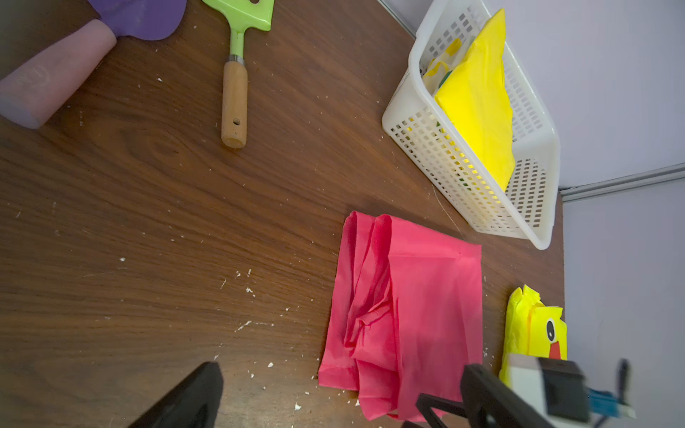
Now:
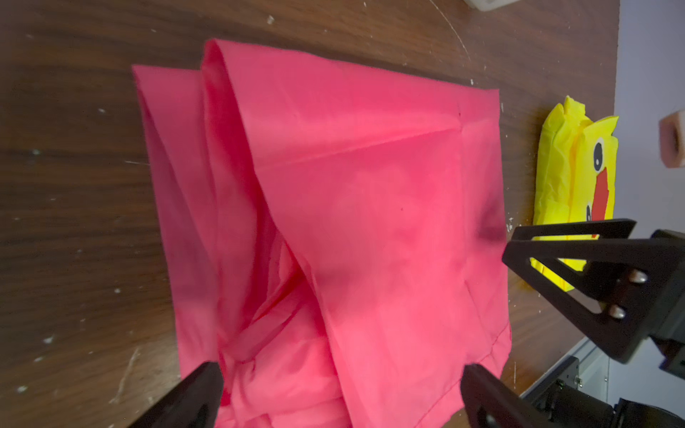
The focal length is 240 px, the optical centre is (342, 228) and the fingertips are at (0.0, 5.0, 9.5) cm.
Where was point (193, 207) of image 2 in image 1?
[356, 260]
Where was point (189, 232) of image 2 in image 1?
[349, 272]
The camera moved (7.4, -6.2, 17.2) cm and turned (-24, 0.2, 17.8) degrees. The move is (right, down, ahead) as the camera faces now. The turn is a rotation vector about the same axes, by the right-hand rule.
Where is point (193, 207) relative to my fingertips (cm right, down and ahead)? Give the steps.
Same point in image 1: (356, 260)
Lens distortion: small
Without the rotation = (356, 260) rotated by (24, -0.2, -17.8) degrees = (349, 153)
Disparity in x = 349 - 193 = 156 px
Pixels from centre = 349 - 342 = 7 px
Depth = (focal length * move right - pixels from centre * move ahead) / disparity = (240 * 7.4 - 7 * 17.2) / 156 = (1776 - 120.4) / 156 = 1655.6 / 156 = 10.6 cm
Right of the camera = (x - centre x) * depth / focal length = (193 - 342) * 10.6 / 240 = -6.6 cm
Down from the camera = (y - centre y) * depth / focal length = (207 - 228) * 10.6 / 240 = -0.9 cm
From the fingertips = (right, down, depth) - fingertips = (-6.6, -0.9, 10.6) - (0.0, 5.0, 9.5) = (-6.6, -5.9, 1.1) cm
Between the fingers? no
